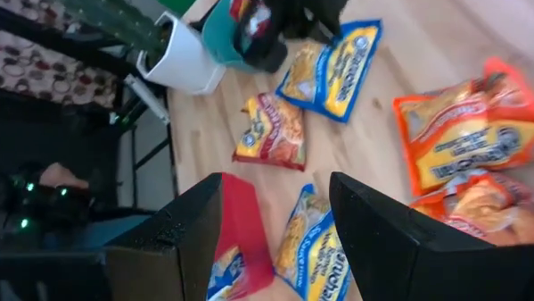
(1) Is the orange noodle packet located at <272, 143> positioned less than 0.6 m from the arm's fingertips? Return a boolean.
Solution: true
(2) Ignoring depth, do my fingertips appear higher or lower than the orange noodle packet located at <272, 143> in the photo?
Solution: lower
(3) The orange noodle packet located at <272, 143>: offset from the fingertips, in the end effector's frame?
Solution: right 0.015 m, then down 0.108 m, then forward 0.324 m
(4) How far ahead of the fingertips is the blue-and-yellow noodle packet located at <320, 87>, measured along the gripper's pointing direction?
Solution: around 0.325 m
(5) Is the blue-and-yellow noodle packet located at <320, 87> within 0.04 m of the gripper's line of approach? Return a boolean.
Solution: false
